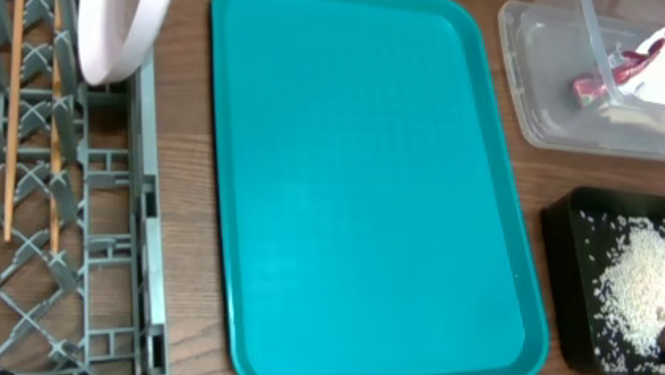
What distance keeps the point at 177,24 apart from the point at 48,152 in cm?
18.0

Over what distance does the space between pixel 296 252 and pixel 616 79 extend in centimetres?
44.5

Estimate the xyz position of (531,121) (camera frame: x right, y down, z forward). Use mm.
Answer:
(219, -73, 604)

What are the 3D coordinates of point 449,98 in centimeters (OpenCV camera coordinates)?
(12.3, -9.4, 57.3)

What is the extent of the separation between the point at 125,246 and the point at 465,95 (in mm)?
391

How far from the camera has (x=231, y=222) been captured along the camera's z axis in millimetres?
426

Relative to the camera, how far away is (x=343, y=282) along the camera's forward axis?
0.452 m

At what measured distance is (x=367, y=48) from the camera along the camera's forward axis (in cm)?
55.5

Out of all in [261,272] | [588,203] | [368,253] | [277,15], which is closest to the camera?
[261,272]

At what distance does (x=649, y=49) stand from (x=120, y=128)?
2.022 ft

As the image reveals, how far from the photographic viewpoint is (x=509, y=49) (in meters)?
0.629

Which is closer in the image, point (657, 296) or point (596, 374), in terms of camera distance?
point (596, 374)

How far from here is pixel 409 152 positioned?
529mm

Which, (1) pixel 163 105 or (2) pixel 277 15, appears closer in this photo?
(1) pixel 163 105

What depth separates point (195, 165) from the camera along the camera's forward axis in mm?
439

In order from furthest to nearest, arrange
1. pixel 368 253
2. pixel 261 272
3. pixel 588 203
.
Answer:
pixel 588 203 → pixel 368 253 → pixel 261 272

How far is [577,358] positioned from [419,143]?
0.252 meters

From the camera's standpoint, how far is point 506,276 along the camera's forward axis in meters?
0.519

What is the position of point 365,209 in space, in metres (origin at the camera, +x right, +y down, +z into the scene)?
(0.030, 0.021, 0.487)

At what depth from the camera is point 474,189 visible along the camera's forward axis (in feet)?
1.782

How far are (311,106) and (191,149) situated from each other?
5.00 inches

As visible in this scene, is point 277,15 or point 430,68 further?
point 430,68

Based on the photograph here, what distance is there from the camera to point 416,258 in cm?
48.8
